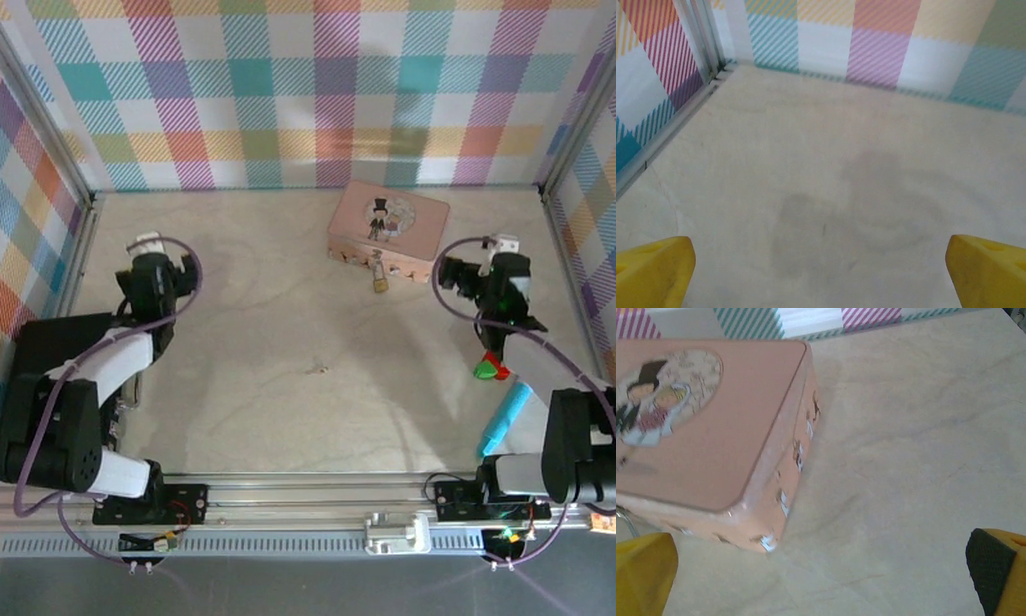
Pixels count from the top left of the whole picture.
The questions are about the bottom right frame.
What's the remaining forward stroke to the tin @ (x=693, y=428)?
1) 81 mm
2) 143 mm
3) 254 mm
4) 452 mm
2
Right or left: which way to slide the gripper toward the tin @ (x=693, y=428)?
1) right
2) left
2
